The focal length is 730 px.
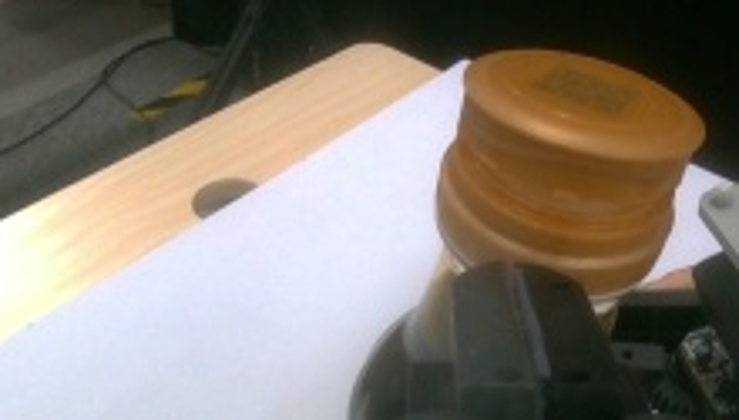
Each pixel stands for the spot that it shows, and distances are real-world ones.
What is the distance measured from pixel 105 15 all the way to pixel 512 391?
2.073m

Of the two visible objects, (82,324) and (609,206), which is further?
(82,324)

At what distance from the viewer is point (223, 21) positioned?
1.638 metres

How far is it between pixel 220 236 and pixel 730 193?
0.319 metres

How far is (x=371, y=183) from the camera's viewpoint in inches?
19.33

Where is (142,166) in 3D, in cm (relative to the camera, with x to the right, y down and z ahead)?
(-15.2, -2.8, 51.5)

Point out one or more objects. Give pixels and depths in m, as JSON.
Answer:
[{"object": "cap", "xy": [569, 162], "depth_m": 0.093}]

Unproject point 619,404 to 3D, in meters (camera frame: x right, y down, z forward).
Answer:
(0.027, 0.021, 0.076)

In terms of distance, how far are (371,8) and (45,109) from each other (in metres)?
0.824

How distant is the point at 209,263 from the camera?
0.421 m

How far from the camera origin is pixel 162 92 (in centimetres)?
173.3

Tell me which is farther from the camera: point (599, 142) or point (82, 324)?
point (82, 324)

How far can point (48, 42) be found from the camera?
6.052ft

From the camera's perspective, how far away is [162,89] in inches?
68.54

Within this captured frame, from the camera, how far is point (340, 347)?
38.1 centimetres

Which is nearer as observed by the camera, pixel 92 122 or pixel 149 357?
pixel 149 357

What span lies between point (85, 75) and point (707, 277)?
69.40 inches

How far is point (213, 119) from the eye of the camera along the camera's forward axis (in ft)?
1.852
